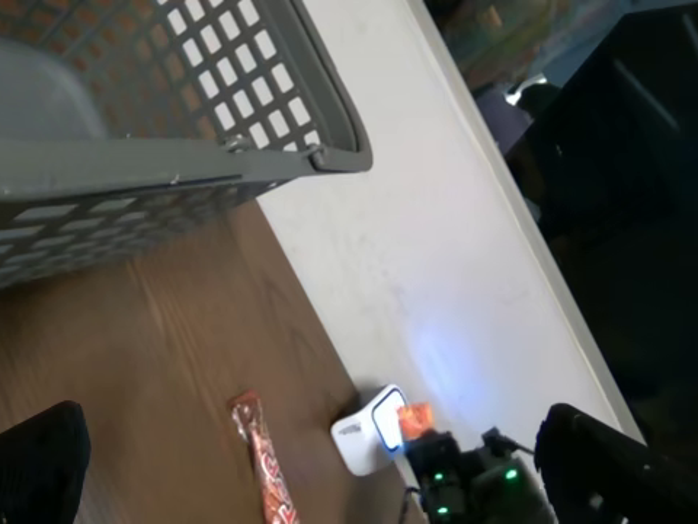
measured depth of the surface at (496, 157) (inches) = 27.7
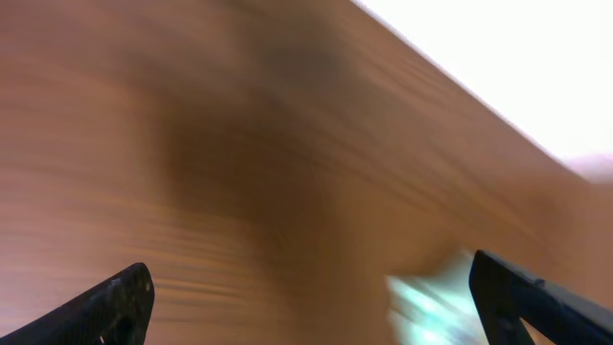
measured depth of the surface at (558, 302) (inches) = 2.5
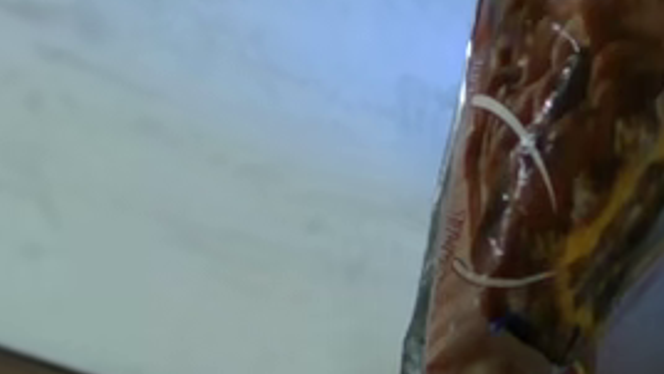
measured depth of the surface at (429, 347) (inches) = 3.5
